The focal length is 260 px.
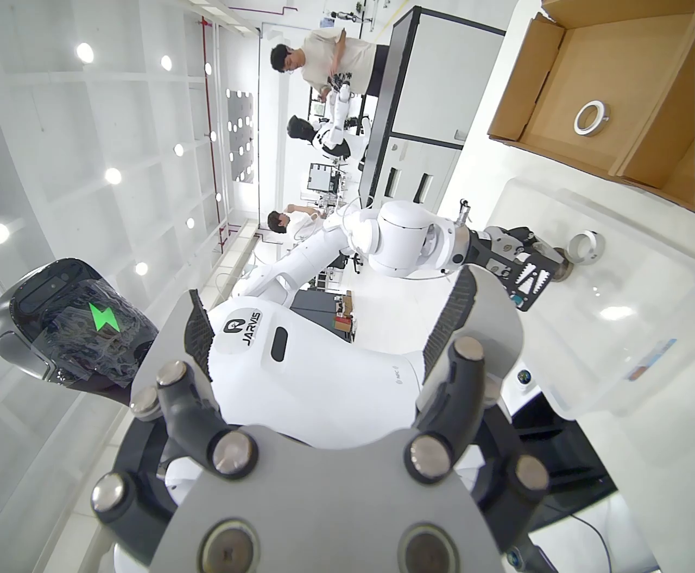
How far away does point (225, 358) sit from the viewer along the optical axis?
1.236ft

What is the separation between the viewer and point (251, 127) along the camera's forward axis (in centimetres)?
585.5

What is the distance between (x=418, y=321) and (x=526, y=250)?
2441mm

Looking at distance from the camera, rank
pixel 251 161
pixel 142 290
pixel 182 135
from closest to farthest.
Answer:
pixel 142 290, pixel 182 135, pixel 251 161

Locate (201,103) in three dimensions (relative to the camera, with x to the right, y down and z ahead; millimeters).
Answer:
(-2652, -3542, 5164)

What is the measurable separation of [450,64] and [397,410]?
105.5 centimetres

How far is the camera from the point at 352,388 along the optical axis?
0.430 meters

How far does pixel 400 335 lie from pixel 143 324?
2942 millimetres

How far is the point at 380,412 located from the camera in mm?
415

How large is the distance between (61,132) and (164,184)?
165.8 cm

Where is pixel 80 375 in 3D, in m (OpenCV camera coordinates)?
(-0.365, 0.141, 0.365)

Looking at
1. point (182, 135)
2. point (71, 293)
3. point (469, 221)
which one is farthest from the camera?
point (182, 135)

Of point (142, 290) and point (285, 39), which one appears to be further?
point (285, 39)

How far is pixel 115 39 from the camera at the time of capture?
10.279ft

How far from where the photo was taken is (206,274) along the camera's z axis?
601.9 cm

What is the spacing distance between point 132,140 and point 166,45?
1777mm

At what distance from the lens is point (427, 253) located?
39.1 cm

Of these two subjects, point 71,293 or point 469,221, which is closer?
point 71,293

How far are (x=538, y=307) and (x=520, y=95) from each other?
408 millimetres

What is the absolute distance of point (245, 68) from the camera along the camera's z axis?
17.441 feet

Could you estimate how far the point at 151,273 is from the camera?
14.805ft

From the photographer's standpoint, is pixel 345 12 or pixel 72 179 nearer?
pixel 72 179

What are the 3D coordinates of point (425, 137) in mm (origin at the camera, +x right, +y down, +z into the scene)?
(341, -522, 938)
